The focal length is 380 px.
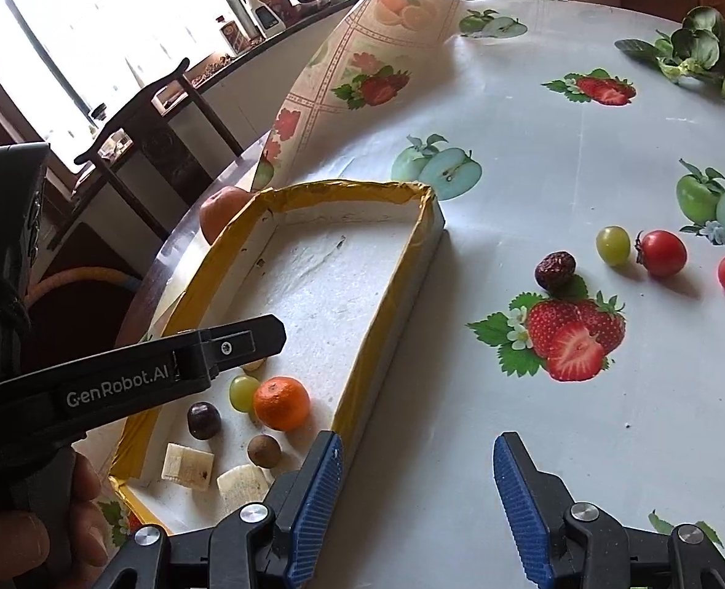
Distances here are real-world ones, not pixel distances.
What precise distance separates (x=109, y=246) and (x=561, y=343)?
51.94 inches

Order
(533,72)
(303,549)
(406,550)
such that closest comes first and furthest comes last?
(303,549) → (406,550) → (533,72)

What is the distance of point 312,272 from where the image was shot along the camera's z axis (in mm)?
318

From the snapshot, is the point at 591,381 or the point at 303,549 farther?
the point at 591,381

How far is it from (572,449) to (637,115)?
29.9 cm

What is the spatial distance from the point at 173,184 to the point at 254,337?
115.4 cm

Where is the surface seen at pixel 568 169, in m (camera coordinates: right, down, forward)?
(0.159, -0.106, 0.260)

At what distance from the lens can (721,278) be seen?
0.157 m

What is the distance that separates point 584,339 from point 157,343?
208 mm

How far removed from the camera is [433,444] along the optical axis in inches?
7.58

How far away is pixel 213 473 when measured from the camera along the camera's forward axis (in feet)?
0.784

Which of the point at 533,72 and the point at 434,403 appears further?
the point at 533,72

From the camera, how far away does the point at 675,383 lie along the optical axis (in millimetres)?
148

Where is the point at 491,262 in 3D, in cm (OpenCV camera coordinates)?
(8.8, -2.3, 25.0)

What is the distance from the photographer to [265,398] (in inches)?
8.69

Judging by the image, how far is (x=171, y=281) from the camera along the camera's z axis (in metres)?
0.522

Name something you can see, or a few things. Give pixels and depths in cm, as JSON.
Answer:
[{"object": "yellow-rimmed white tray", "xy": [400, 289], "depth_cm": 22.8}, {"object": "orange mandarin", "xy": [281, 403], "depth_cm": 21.8}, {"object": "green grape", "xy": [614, 246], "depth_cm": 19.8}, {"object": "dark date", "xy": [555, 272], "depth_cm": 20.6}]

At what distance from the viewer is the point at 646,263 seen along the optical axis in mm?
184
